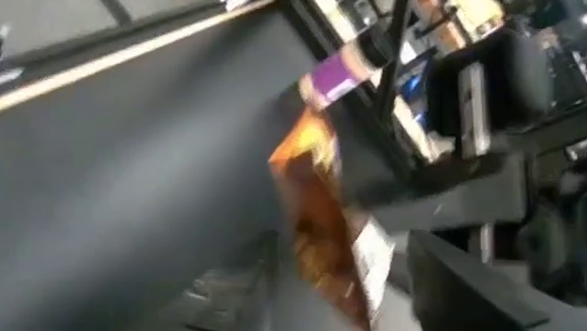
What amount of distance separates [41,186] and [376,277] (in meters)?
0.207

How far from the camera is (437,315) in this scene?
0.086m

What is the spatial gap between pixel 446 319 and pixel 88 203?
23.5 centimetres

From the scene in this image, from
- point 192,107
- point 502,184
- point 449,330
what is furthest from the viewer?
point 192,107

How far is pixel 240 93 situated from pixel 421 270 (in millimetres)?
342

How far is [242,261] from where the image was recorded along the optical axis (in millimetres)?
85

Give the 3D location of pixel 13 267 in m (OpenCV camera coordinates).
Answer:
(-0.144, 0.053, 0.214)

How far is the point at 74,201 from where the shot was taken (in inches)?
9.87

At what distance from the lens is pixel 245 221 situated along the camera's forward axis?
34.3cm

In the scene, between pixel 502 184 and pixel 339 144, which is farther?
pixel 339 144

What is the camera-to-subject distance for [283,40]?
0.521m

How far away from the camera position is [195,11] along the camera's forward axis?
1.369 ft

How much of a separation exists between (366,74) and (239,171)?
0.634ft

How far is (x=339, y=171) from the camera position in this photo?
49.6 centimetres

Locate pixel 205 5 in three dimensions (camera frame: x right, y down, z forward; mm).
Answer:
(-90, -165, 434)

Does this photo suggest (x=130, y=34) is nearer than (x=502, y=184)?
No

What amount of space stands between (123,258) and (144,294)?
2.5 centimetres

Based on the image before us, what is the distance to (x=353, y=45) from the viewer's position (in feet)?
1.486

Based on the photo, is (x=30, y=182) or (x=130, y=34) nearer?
(x=30, y=182)

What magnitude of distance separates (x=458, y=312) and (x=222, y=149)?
0.301m

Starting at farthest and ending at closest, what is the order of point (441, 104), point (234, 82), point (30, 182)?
point (234, 82)
point (30, 182)
point (441, 104)

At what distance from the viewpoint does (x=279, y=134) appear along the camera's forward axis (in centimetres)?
43.0

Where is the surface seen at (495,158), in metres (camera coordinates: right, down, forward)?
(0.080, -0.003, 0.158)
